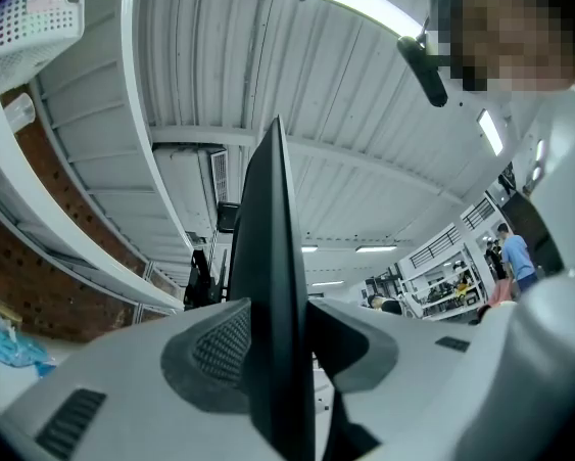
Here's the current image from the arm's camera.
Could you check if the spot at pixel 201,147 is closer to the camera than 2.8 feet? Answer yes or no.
No.
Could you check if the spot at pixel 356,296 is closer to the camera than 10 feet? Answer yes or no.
No.
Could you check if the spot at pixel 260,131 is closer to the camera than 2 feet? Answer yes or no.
No.
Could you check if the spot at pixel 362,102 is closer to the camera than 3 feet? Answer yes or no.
No.
